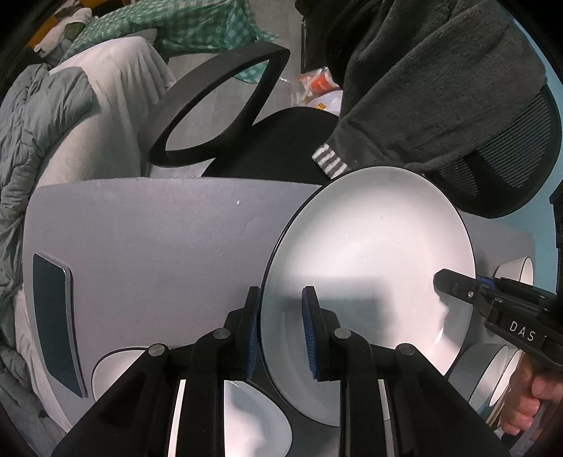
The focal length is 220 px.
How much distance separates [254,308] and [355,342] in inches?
1.88

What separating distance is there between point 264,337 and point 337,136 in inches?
15.16

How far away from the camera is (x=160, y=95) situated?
677 mm

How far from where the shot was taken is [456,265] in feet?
0.431

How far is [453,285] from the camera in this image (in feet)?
0.387

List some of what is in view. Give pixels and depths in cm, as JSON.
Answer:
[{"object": "grey table", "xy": [158, 239], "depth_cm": 13.9}]

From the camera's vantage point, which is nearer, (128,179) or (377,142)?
(128,179)

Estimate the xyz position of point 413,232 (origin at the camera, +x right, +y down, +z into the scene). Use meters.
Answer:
(0.099, -0.003, 0.139)

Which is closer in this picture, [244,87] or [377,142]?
[377,142]

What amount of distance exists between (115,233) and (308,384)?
173mm

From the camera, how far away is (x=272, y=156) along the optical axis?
369 millimetres

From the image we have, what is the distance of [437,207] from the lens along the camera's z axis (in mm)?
127

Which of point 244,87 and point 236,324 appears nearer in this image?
point 236,324

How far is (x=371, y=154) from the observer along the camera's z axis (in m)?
0.375

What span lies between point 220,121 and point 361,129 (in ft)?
2.291

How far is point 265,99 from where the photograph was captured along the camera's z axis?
1.145 feet

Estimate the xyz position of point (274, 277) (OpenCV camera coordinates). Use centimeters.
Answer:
(-0.3, 2.2, 11.2)

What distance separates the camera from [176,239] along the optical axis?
0.141m
